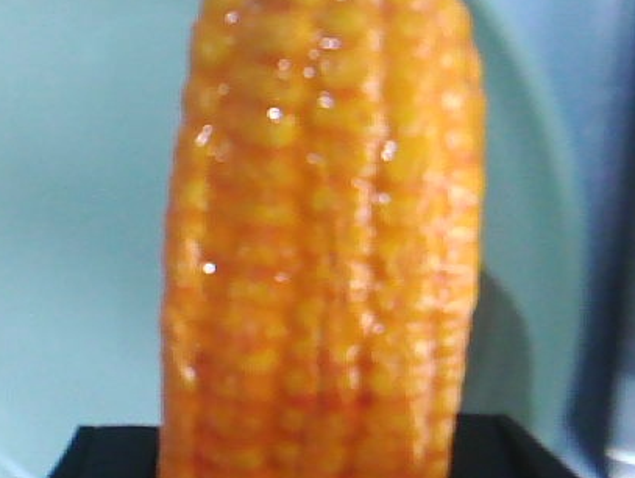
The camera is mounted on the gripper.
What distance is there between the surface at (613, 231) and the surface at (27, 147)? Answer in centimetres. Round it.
14 centimeters
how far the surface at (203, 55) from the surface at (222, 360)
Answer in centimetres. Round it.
4 centimeters
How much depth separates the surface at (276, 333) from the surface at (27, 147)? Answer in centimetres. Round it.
11 centimeters
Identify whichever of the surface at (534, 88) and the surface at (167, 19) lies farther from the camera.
the surface at (167, 19)
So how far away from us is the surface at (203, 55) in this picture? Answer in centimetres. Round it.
9 centimeters
